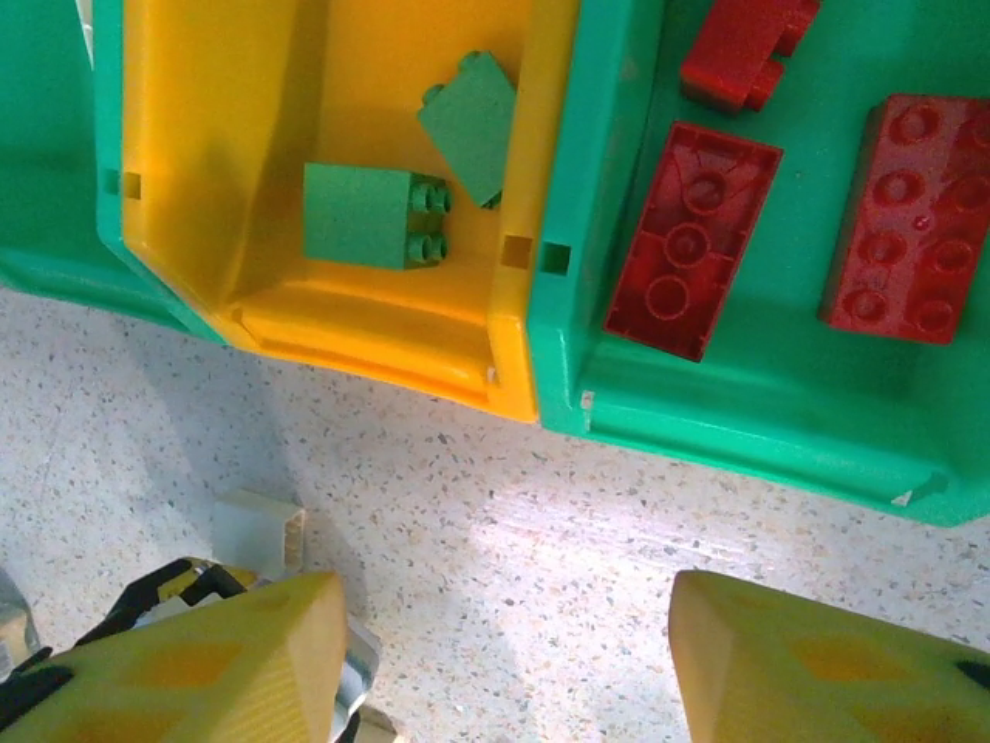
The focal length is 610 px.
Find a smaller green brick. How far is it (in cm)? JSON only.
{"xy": [376, 217], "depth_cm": 19.6}
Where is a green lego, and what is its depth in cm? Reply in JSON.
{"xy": [466, 115], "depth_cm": 19.7}
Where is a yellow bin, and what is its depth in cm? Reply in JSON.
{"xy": [245, 92], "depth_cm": 19.7}
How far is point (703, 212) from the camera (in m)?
0.173
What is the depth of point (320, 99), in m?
0.226
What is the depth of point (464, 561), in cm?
25.5
